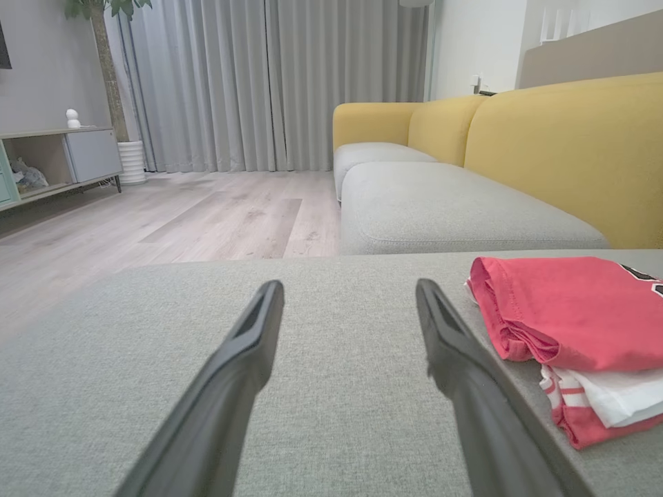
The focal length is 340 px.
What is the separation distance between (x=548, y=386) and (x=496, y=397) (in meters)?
0.19

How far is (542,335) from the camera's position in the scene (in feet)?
0.74

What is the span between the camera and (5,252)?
1537mm

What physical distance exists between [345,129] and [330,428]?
9.246 ft

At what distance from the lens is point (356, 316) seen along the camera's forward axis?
318 mm

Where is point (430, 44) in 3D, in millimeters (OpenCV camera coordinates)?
(937, -1931, 3177)

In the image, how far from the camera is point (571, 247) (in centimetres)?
65.3

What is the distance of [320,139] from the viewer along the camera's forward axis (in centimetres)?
360.0

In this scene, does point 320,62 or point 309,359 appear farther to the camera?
point 320,62

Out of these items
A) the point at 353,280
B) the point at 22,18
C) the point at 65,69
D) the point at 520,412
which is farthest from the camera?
the point at 65,69

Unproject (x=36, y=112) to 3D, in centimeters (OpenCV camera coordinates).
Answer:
(-198.2, -91.3, 229.7)

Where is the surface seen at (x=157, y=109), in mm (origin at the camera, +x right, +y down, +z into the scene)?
(-1752, -1408, 3498)

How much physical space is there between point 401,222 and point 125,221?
182.8 centimetres

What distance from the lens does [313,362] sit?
0.862ft

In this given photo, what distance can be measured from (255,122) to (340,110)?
1137mm

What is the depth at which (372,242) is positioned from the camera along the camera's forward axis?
2.226ft

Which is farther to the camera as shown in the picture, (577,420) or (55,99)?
(55,99)

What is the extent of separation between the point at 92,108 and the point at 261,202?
5.757 feet

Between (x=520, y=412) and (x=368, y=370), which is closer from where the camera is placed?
(x=520, y=412)

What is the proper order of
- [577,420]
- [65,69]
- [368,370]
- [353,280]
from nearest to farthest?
[577,420], [368,370], [353,280], [65,69]

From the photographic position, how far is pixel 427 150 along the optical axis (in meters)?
2.18

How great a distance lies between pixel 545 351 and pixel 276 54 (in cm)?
373.1

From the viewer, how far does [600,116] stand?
2.576 feet
